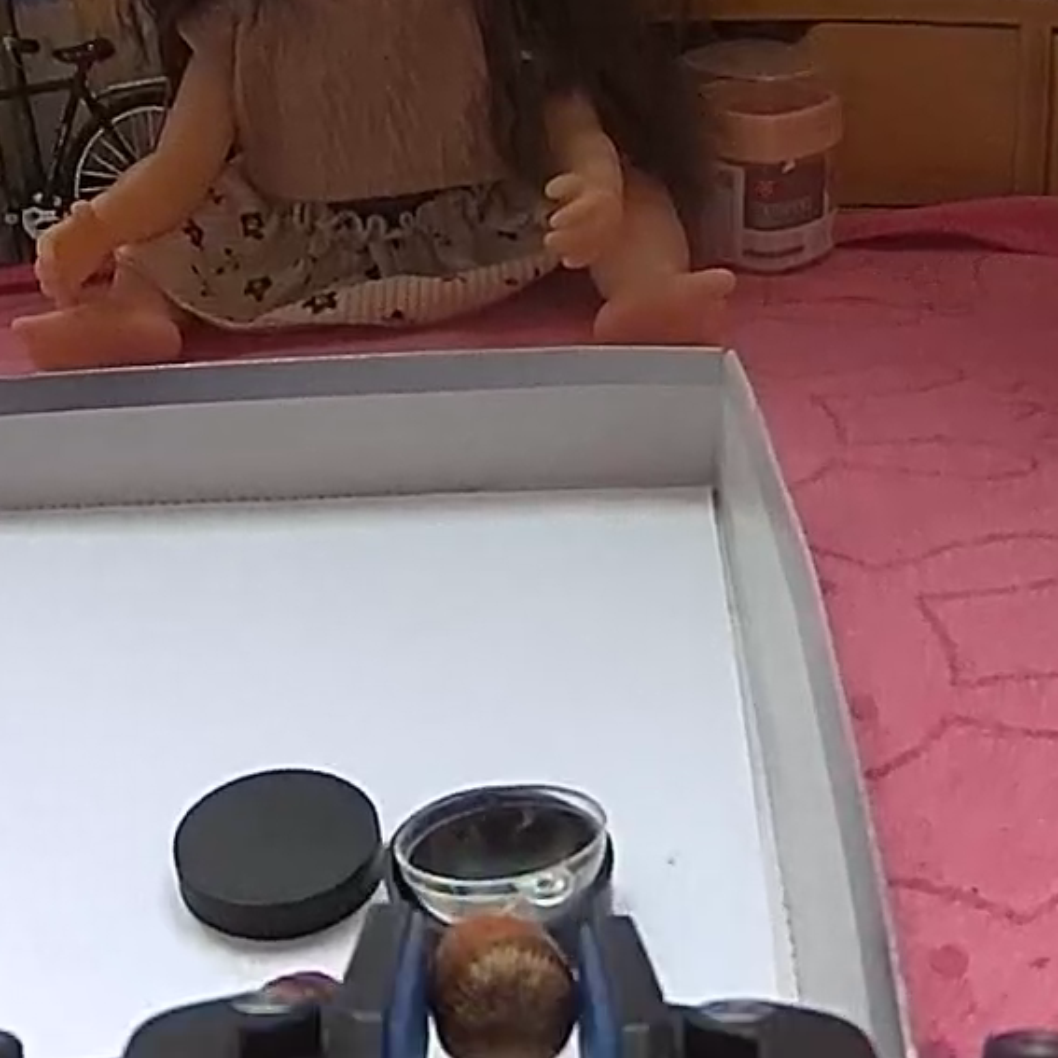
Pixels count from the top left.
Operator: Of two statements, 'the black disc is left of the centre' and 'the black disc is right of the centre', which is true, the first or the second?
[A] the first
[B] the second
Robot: A
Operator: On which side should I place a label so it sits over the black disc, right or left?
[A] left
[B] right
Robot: A
